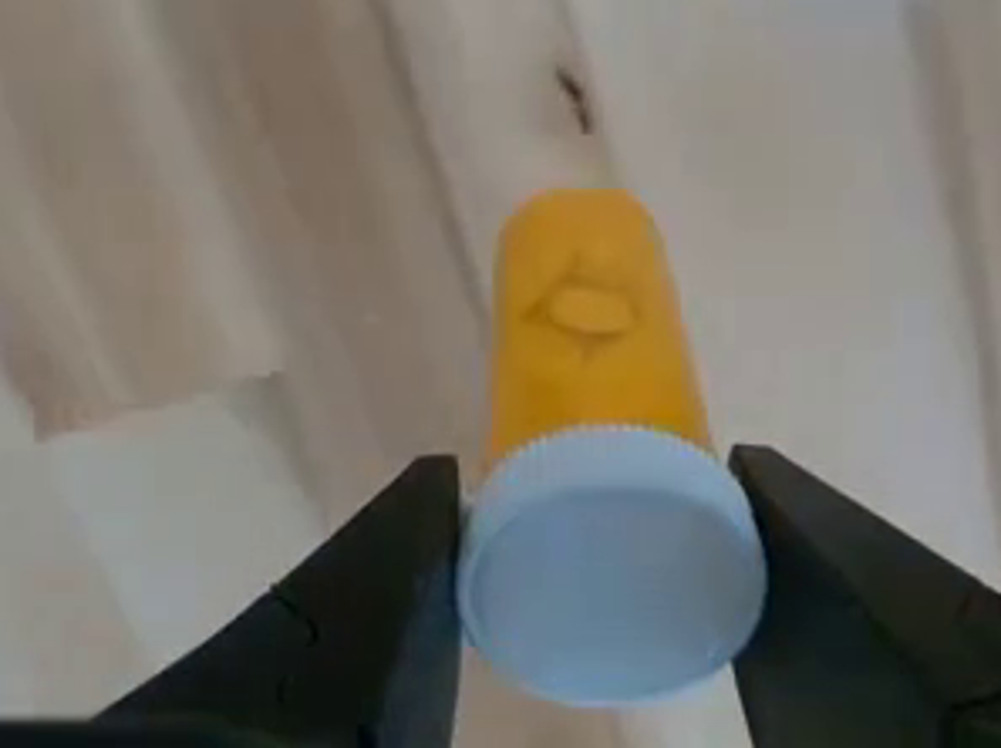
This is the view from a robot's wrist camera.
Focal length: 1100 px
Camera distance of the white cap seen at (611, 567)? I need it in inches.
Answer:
~3.6 in.
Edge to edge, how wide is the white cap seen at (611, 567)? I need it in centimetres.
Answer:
~2.5 cm.
